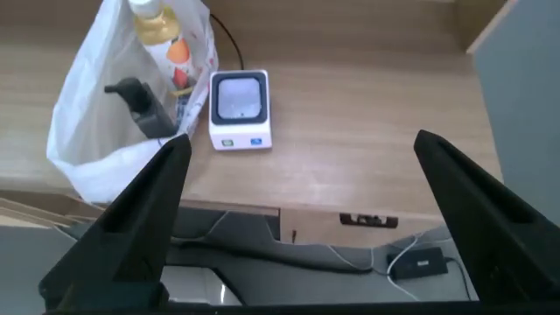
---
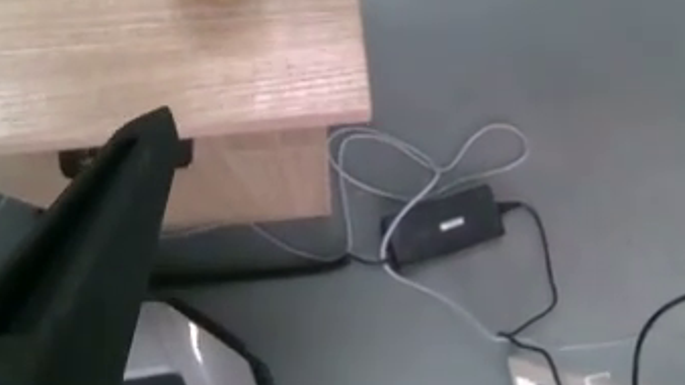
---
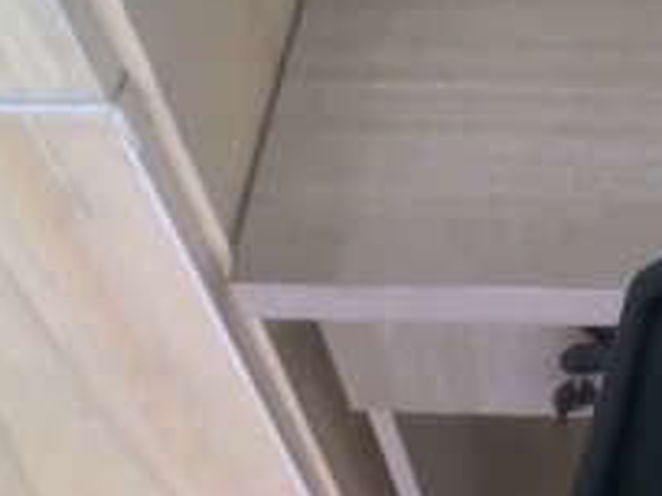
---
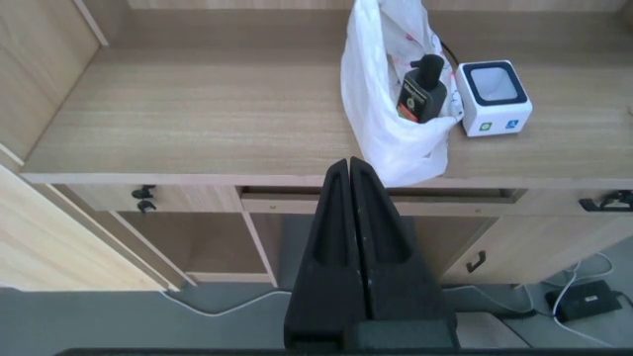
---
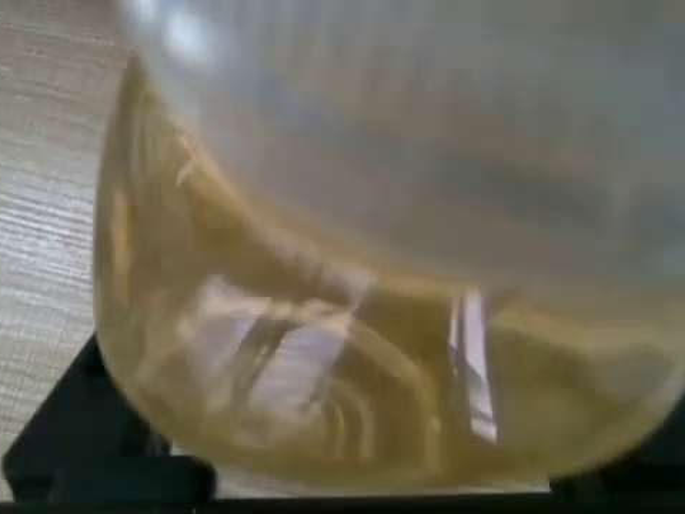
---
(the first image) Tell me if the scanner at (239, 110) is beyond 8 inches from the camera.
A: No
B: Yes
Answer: B
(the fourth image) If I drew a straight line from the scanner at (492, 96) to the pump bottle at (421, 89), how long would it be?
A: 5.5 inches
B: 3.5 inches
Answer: A
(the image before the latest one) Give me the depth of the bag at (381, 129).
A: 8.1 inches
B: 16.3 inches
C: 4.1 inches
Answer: B
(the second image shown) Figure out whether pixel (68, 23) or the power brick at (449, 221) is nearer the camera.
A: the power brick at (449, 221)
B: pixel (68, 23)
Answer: B
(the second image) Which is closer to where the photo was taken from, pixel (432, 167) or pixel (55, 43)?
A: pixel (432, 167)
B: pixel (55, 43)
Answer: B
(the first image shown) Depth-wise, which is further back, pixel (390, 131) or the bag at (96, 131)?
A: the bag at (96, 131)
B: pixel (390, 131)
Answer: B
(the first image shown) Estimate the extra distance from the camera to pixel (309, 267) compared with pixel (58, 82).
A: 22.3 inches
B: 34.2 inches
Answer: A
